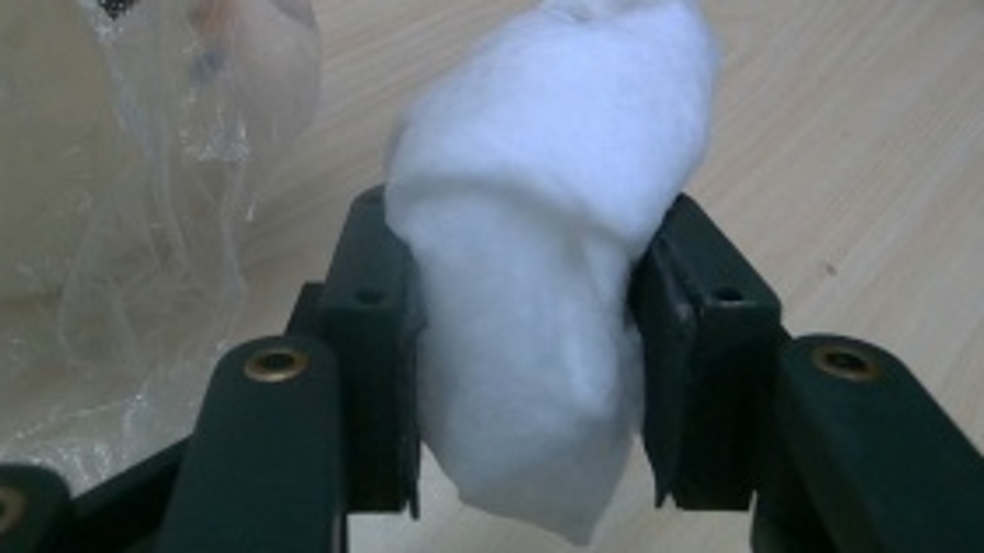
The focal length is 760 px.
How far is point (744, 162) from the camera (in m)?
0.267
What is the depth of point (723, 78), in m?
0.298
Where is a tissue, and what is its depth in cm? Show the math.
Position in the image: (544, 152)
Opposite edges: (386, 200), (631, 258)
Size in the image = sqrt((631 - 386)^2 + (258 - 200)^2) = 252 px
True size ≈ 2.9 cm
Depth = focal length * true size / size in the image = 760 * 2.9 / 252 = 8.7 cm
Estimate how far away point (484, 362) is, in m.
0.086
